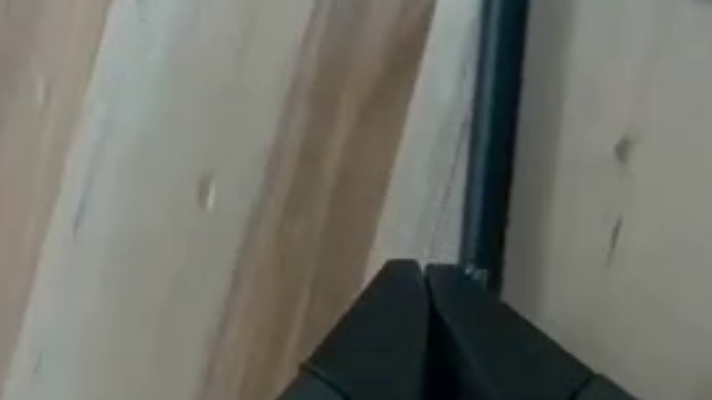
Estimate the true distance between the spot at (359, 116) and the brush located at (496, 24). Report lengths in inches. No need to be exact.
1 in
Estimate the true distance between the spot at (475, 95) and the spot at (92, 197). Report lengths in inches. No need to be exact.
2 in
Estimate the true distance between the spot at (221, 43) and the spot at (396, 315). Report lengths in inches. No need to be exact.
2 in
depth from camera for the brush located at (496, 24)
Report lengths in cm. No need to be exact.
12 cm
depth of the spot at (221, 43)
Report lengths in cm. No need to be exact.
12 cm
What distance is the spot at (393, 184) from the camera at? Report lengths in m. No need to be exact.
0.12 m
